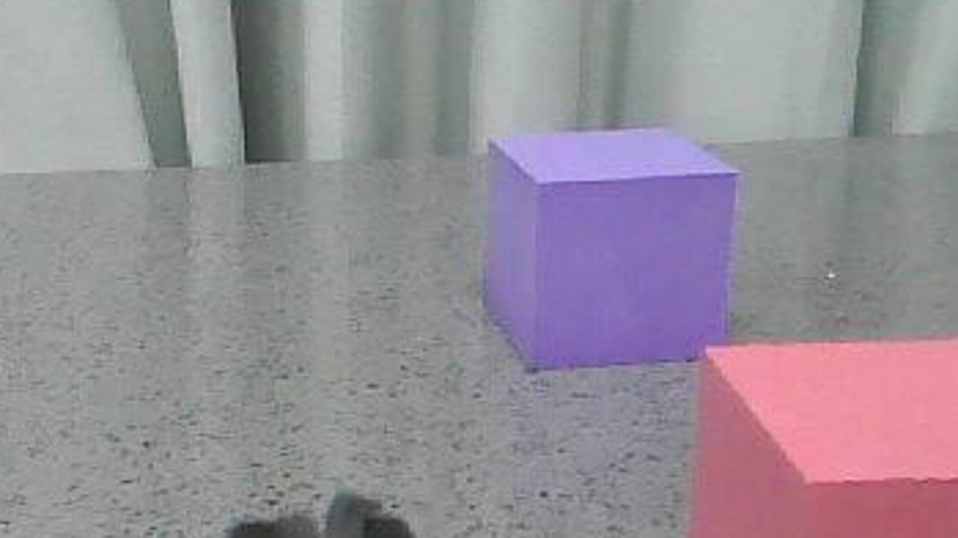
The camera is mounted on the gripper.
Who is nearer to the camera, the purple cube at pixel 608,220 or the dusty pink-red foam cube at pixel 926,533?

The nearer one is the dusty pink-red foam cube.

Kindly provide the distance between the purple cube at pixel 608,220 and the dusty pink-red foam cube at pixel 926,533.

I'd say 0.185 m.

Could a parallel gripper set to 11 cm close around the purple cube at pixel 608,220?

Yes.

